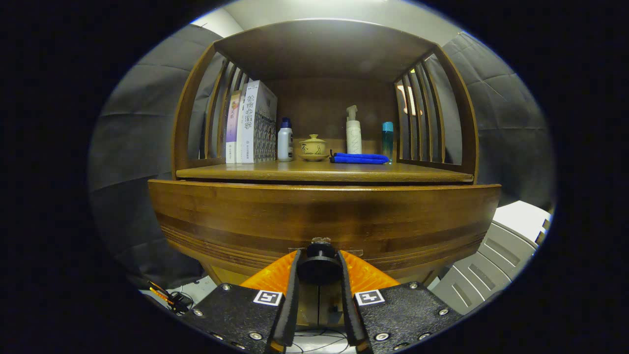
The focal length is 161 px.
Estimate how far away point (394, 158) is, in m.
0.528
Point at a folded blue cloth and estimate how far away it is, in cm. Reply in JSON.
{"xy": [359, 158], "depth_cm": 36.7}
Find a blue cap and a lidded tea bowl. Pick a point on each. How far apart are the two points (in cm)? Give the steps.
Blue cap: pixel (286, 123), depth ≈ 40.1 cm
Lidded tea bowl: pixel (313, 147), depth ≈ 41.0 cm
Difference in the image plane ≈ 10.6 cm
Depth difference = 41.0 - 40.1 = 0.9 cm
Total distance = √(difference in the image plane² + depth difference²) = √(10.6² + 0.9²) = 10.6 cm
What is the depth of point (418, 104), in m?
0.341
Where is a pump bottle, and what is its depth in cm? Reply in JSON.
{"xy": [353, 132], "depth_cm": 43.2}
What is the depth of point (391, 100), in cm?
48.3
